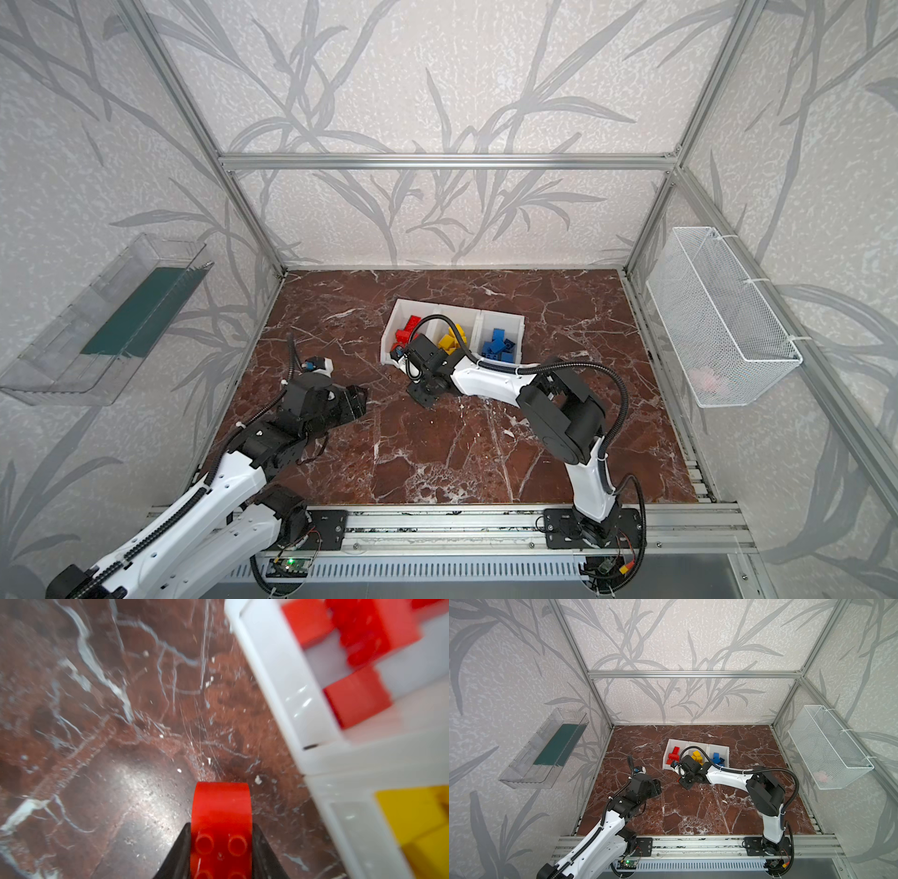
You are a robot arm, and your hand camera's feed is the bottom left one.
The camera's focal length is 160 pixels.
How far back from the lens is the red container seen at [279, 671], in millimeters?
Roughly 98 mm.
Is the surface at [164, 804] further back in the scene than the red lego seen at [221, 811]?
Yes
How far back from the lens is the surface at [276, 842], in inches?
Roughly 4.9 in.
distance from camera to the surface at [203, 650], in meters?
About 0.136 m from the camera.
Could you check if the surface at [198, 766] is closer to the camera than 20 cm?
Yes
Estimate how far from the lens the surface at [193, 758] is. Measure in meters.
About 0.131 m.
